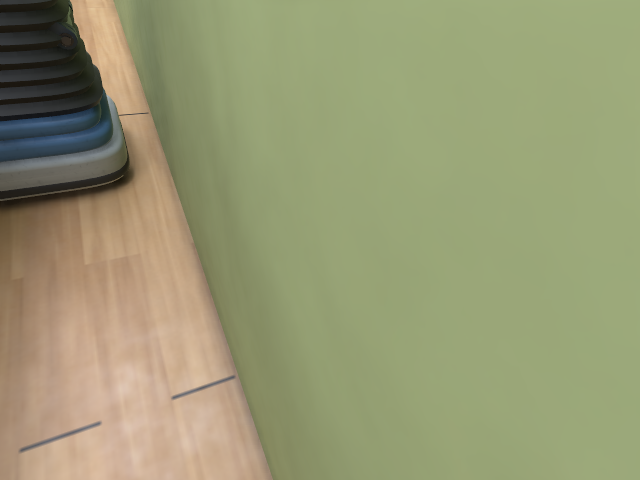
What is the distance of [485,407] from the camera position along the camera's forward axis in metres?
0.195

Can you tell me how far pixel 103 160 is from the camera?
1220 mm

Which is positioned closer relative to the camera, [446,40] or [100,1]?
[446,40]

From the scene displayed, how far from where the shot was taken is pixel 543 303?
15.3cm

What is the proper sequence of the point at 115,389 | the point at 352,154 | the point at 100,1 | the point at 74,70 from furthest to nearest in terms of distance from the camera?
1. the point at 100,1
2. the point at 74,70
3. the point at 115,389
4. the point at 352,154

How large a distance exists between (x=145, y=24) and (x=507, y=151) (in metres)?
1.292

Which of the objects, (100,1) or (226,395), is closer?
(226,395)

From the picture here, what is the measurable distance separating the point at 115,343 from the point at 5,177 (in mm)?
598

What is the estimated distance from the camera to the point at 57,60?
41.08 inches

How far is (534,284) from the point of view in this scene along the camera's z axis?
15.5 centimetres

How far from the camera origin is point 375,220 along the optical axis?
0.250 m

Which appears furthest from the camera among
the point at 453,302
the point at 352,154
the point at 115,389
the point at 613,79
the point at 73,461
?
the point at 115,389

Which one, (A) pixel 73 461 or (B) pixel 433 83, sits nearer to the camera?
(B) pixel 433 83

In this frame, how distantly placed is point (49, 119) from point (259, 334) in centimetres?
94.5

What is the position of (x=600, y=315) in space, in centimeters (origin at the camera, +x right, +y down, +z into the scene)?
(9.3, 2.5, 13.4)

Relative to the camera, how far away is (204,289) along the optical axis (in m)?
1.092

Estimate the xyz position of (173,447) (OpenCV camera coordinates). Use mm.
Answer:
(-296, 419, 817)

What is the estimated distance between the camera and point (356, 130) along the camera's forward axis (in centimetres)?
24.8

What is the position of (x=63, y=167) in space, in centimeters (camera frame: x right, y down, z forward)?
(-74.3, -21.0, 117.2)

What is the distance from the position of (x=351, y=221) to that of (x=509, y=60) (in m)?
0.151

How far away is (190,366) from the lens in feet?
3.079

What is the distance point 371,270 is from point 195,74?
1.777ft
